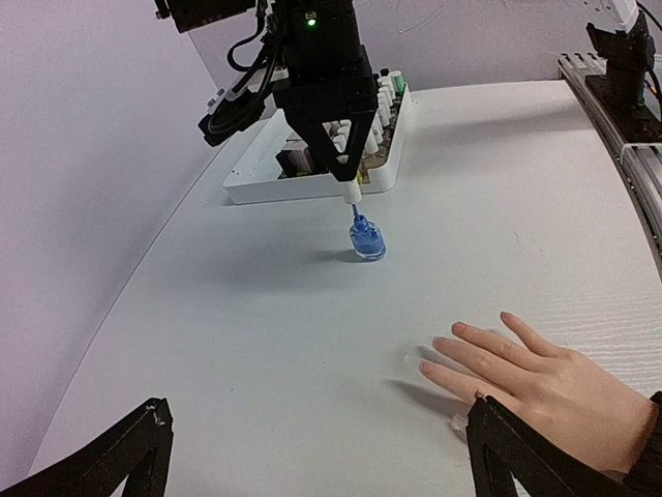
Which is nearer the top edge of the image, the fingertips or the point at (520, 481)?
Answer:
the fingertips
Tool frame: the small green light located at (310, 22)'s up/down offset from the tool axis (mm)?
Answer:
up: 131 mm
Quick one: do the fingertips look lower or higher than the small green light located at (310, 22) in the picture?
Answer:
lower
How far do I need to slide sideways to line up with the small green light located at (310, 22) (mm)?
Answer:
left: 7 mm
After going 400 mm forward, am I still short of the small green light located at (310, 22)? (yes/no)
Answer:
no
